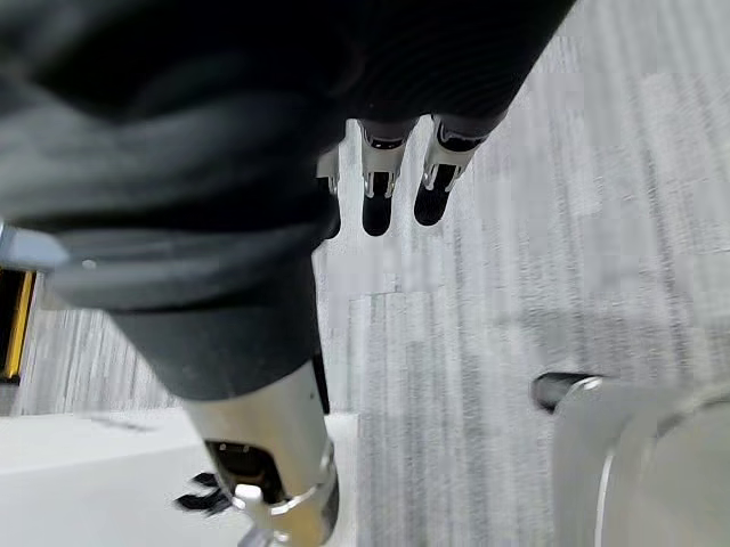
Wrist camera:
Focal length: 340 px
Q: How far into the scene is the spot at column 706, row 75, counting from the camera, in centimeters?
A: 46.6
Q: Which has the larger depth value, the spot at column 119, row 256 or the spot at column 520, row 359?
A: spot at column 520, row 359
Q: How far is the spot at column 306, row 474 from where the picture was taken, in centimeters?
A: 8.5
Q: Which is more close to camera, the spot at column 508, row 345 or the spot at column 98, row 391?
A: spot at column 508, row 345
